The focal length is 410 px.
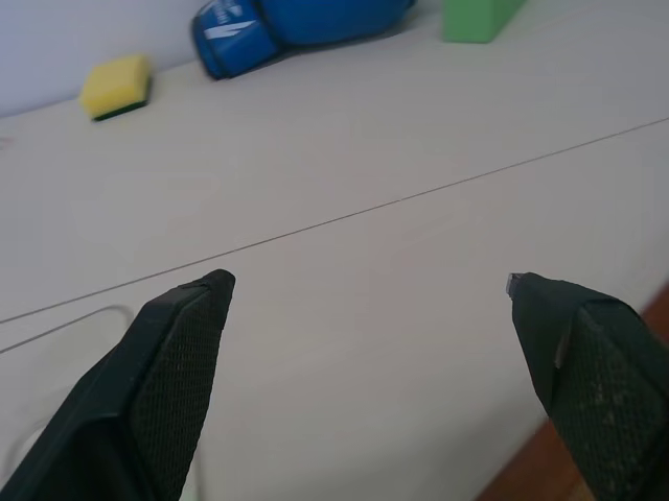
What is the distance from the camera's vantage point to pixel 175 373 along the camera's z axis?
6.8 cm

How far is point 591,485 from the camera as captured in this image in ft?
0.23

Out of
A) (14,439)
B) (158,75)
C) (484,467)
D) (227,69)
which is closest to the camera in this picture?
(484,467)

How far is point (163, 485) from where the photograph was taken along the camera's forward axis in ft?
0.21

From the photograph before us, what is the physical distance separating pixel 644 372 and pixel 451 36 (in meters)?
0.45

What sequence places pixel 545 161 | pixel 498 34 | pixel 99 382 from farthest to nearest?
pixel 498 34 > pixel 545 161 > pixel 99 382

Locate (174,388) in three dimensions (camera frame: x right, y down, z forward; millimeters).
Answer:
(-27, 23, 68)

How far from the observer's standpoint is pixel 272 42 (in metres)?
0.48

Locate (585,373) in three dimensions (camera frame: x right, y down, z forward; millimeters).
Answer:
(43, 21, 70)

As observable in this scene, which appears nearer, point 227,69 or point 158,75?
point 227,69

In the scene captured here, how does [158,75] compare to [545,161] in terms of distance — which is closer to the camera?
[545,161]

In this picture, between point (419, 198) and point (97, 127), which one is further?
point (97, 127)

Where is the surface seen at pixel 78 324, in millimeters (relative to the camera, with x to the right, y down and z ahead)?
(-162, 45, 257)

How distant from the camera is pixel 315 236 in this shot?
0.27 meters

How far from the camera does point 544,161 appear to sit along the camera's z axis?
0.27 metres

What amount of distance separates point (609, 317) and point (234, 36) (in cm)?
50.4

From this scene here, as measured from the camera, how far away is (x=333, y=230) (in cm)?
27.1

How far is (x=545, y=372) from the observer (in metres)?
0.08

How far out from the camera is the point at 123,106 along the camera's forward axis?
0.49m

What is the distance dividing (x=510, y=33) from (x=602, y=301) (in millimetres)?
448

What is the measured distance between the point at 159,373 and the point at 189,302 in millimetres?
18

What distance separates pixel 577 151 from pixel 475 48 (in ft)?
0.67

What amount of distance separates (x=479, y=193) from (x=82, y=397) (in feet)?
0.82
